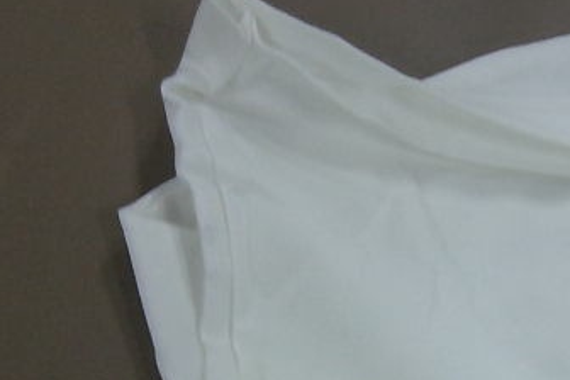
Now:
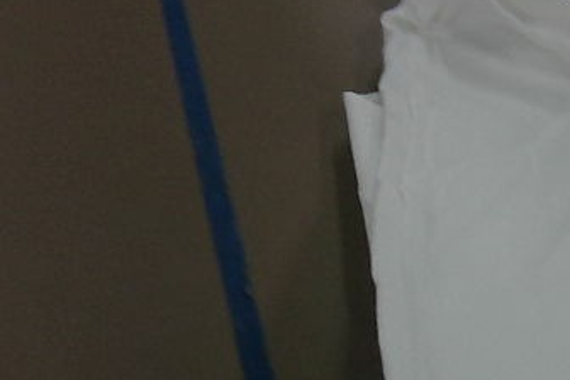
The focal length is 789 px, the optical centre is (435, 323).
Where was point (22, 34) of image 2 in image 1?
out of view
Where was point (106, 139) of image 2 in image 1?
out of view
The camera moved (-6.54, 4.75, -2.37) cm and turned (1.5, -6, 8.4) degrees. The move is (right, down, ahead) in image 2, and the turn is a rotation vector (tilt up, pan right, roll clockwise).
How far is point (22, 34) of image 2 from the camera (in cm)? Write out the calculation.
Match in image 1: out of view, so can't triangulate
Depth by eye ≈ 29.6 cm
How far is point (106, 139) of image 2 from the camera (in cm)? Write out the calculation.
Match in image 1: out of view, so can't triangulate
Depth by eye ≈ 28.0 cm
